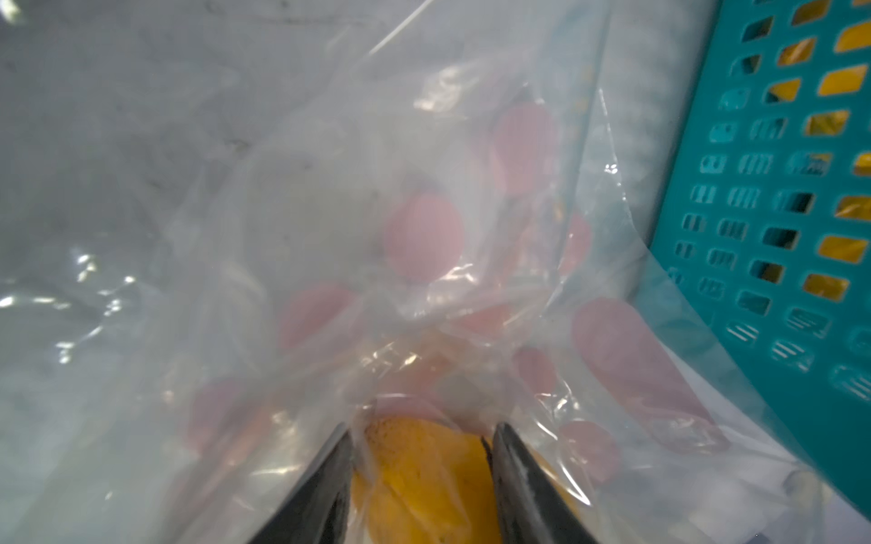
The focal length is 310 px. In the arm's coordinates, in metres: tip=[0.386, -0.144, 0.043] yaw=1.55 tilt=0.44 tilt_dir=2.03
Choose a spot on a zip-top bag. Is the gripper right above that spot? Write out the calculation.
Zip-top bag: pixel (330, 226)
Spot straight below the gripper: (430, 441)
Error right in the picture ≈ -0.023 m
Error up in the picture ≈ 0.062 m
Picture right, in the arm's axes = (cos(yaw), sin(yaw)) = (cos(1.55), sin(1.55)) = (0.021, 1.000)
Picture up, in the arm's axes = (-sin(yaw), cos(yaw)) = (-1.000, 0.021)
Move = error right * picture right + error up * picture up = -0.023 * (0.021, 1.000) + 0.062 * (-1.000, 0.021) = (-0.062, -0.022) m
New position = tip + move = (0.386, -0.144) + (-0.062, -0.022) = (0.324, -0.166) m
Length of the move = sqrt((-0.062)^2 + (-0.022)^2) = 0.066 m
Lined up (within 0.02 m)? 0.066 >= 0.02, so no
